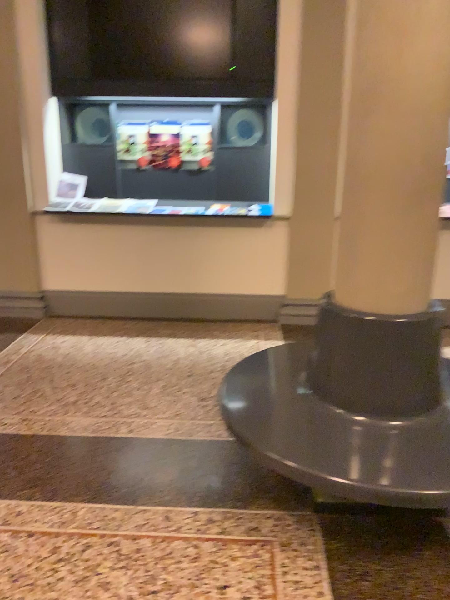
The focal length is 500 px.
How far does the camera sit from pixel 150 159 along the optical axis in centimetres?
467

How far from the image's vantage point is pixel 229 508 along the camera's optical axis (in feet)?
6.93

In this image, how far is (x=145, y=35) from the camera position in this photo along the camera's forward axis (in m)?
4.27

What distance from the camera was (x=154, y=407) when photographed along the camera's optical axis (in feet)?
9.75

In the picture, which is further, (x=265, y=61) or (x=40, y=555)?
(x=265, y=61)

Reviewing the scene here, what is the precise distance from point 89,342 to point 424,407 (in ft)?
8.95

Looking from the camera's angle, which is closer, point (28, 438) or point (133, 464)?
point (133, 464)

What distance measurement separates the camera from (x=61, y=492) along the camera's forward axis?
7.25ft

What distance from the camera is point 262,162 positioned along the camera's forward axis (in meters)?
4.66

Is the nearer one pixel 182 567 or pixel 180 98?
pixel 182 567

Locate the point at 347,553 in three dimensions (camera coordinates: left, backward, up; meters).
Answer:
(-0.46, -1.88, -0.98)

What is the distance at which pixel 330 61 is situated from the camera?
4.01 meters

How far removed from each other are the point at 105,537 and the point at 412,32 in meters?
2.17

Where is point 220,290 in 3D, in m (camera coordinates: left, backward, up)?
(0.03, -4.62, 0.03)

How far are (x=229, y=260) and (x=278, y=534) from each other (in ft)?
9.47

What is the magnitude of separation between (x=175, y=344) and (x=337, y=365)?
6.98ft

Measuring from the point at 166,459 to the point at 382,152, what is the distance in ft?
5.60

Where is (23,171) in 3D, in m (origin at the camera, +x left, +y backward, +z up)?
(1.76, -4.38, 1.07)

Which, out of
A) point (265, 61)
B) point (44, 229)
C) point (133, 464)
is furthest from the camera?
point (44, 229)

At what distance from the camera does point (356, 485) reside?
1635 mm

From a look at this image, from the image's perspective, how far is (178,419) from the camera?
2850 millimetres

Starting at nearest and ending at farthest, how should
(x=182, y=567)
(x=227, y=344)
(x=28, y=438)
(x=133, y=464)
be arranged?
(x=182, y=567), (x=133, y=464), (x=28, y=438), (x=227, y=344)

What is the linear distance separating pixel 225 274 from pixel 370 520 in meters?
2.84
